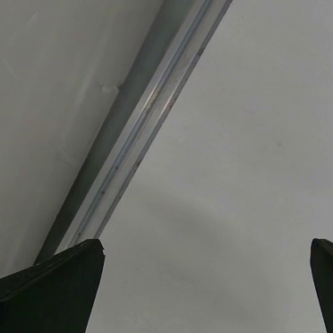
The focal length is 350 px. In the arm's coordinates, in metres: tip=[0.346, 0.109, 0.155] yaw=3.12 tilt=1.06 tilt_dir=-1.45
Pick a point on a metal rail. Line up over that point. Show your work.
Metal rail: at (153, 114)
Spot straight below the gripper: (253, 252)
Gap right in the picture ≈ -0.098 m
Gap up in the picture ≈ 0.137 m
Picture right, in the arm's axes = (cos(yaw), sin(yaw)) = (cos(3.12), sin(3.12)) = (-1.000, 0.022)
Picture up, in the arm's axes = (-sin(yaw), cos(yaw)) = (-0.022, -1.000)
Move = gap right * picture right + gap up * picture up = -0.098 * (-1.000, 0.022) + 0.137 * (-0.022, -1.000) = (0.095, -0.139) m
Target = tip + move = (0.346, 0.109) + (0.095, -0.139) = (0.441, -0.030) m
Distance to move = sqrt(0.095^2 + (-0.139)^2) = 0.168 m
Lined up already (within 0.02 m)? 0.168 >= 0.02, so no
